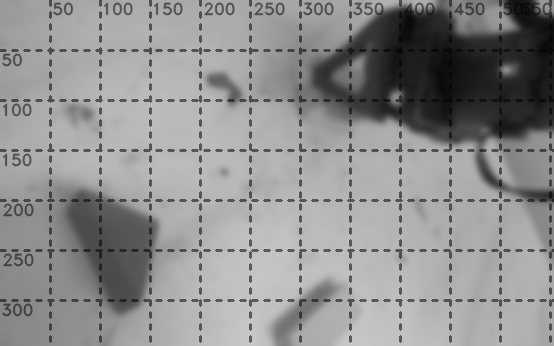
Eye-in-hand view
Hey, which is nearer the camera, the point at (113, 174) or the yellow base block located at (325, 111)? point at (113, 174)
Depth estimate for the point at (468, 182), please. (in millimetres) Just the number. 574
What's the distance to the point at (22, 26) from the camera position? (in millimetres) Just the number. 229
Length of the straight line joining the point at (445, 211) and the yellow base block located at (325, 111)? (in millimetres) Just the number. 219
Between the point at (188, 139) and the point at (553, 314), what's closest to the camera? point at (188, 139)
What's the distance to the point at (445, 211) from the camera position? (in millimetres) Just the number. 490
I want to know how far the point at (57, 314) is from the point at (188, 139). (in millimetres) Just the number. 135
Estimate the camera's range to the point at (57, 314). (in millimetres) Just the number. 179
